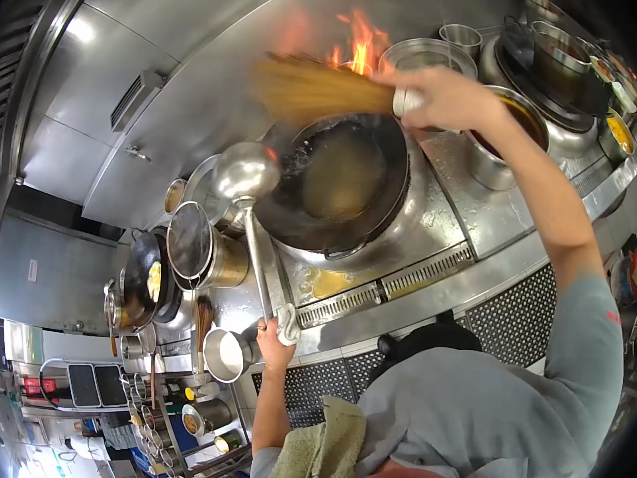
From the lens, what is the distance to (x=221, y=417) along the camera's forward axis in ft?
3.79

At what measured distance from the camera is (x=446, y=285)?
0.54 meters

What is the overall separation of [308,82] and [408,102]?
0.434 feet

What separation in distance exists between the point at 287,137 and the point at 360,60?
30.3 cm

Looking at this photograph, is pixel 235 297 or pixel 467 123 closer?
pixel 467 123

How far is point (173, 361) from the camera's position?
887 millimetres

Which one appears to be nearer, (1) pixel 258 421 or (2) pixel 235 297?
(1) pixel 258 421

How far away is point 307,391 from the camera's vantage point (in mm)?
1332

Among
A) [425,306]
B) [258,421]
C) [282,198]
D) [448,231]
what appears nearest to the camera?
[258,421]

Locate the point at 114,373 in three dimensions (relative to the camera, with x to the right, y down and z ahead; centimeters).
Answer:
(-145.6, 99.4, 109.5)

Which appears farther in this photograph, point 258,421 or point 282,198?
point 282,198

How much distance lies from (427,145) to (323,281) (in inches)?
20.61

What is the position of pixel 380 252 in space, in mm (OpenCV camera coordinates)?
(169, 36, 651)

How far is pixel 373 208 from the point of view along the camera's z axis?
0.57m

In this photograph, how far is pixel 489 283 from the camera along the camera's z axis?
0.49 m

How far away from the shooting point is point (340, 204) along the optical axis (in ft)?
2.09

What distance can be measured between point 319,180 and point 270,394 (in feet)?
1.83

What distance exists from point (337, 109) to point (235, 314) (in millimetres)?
753

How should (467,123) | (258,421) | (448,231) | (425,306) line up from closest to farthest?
(467,123) → (258,421) → (425,306) → (448,231)

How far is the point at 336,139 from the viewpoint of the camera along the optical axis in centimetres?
66.9

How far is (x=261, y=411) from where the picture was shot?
1.311ft

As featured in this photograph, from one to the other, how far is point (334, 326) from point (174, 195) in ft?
3.09

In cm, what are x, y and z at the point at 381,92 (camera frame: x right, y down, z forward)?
(8.7, -19.2, 27.2)
